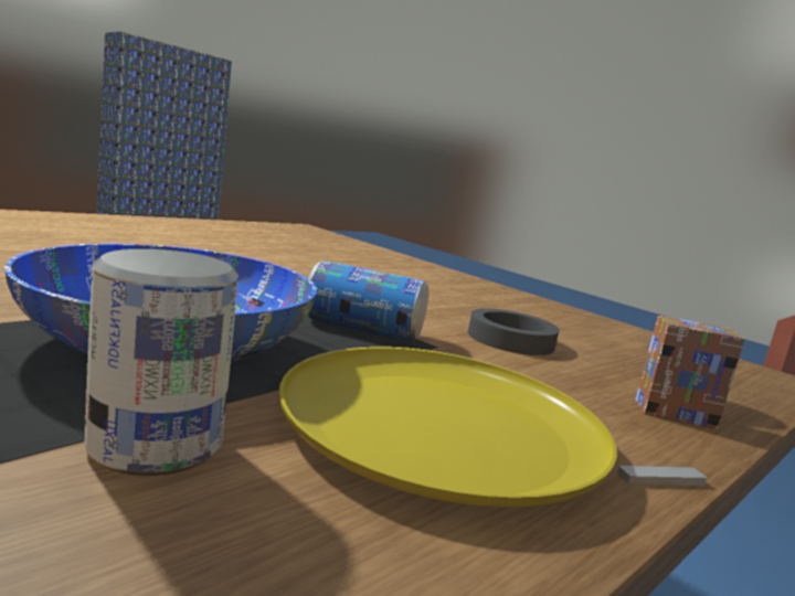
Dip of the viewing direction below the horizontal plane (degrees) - 13°
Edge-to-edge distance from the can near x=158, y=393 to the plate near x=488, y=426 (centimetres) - 3.8 cm
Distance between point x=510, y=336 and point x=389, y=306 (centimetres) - 14.6 cm
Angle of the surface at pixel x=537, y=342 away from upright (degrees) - 0°
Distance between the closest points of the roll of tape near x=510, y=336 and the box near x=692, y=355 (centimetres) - 12.2 cm
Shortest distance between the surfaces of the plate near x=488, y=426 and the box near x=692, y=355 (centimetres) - 9.3 cm
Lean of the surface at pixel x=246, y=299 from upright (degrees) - 46°
